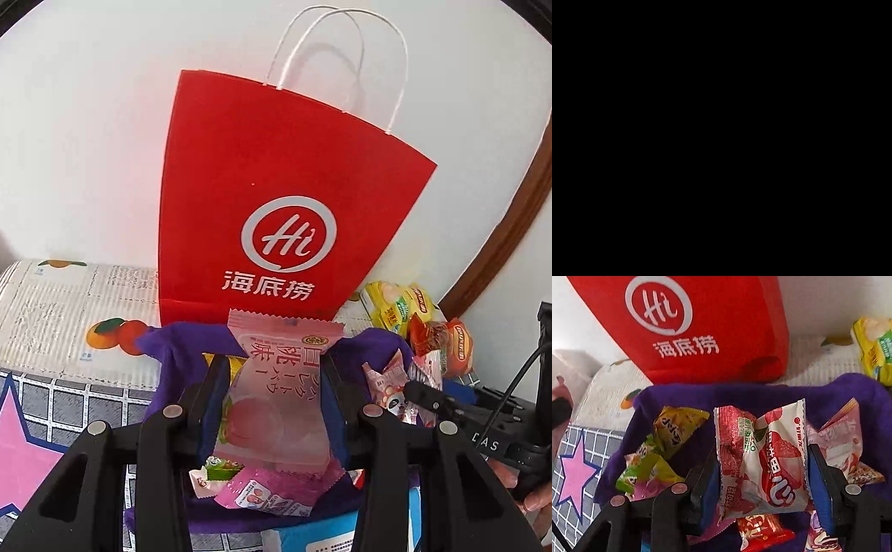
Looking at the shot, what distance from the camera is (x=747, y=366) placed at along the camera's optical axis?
253 millimetres

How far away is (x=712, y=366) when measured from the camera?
26.7 centimetres

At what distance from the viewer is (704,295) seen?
175 mm

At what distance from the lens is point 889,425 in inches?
6.17

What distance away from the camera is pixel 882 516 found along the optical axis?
0.181 feet

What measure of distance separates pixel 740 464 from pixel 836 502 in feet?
0.167

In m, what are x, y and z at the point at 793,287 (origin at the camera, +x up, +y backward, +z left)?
(0.183, -0.255, -0.097)

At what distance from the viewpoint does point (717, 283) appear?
161 mm

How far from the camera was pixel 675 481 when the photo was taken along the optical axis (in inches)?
7.94

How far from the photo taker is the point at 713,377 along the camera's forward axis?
289mm

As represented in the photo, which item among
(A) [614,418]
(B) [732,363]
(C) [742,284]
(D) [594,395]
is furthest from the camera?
(D) [594,395]

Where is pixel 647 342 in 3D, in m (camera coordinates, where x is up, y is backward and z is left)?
(0.090, -0.257, 0.102)

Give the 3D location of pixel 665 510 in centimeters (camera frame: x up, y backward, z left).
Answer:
(-3.6, -7.2, 2.3)

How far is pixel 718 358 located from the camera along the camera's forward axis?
25.1cm

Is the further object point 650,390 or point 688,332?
point 650,390

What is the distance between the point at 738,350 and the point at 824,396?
0.109 meters

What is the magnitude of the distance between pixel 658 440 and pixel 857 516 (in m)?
0.220

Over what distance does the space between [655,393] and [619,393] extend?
0.153 metres

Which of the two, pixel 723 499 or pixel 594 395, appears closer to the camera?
pixel 723 499

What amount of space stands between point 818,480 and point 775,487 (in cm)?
2.2

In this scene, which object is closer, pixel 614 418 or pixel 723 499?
pixel 723 499

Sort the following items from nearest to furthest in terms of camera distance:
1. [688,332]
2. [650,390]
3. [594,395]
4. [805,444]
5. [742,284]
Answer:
[805,444], [742,284], [688,332], [650,390], [594,395]

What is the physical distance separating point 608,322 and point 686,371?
0.133 m
